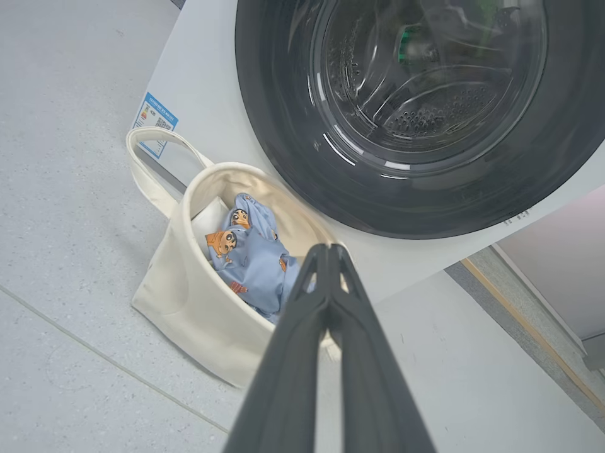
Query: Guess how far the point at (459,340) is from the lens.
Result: 110cm
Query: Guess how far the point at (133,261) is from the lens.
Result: 54cm
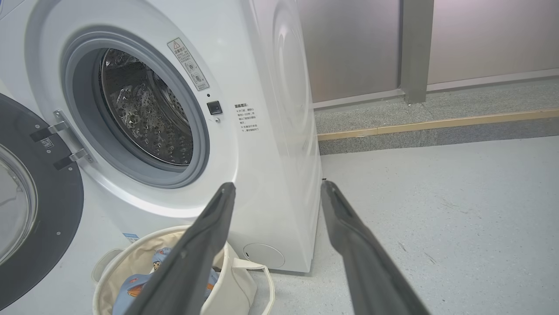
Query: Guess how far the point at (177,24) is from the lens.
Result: 30cm
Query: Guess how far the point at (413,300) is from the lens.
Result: 6cm
